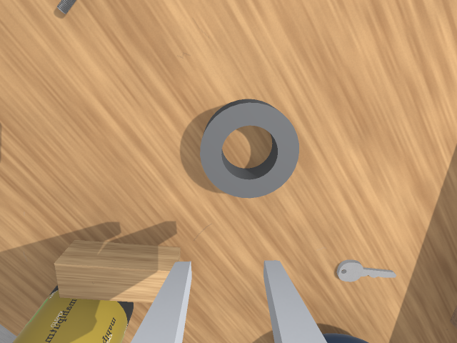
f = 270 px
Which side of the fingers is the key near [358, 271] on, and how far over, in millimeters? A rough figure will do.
right 100 mm
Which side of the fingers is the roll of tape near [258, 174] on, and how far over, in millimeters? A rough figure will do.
right 19 mm
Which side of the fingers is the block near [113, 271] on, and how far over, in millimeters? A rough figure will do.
left 72 mm
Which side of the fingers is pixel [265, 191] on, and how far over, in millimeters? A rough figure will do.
right 23 mm
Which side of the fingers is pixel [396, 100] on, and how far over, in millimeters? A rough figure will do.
right 102 mm
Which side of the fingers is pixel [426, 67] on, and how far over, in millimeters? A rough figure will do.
right 116 mm
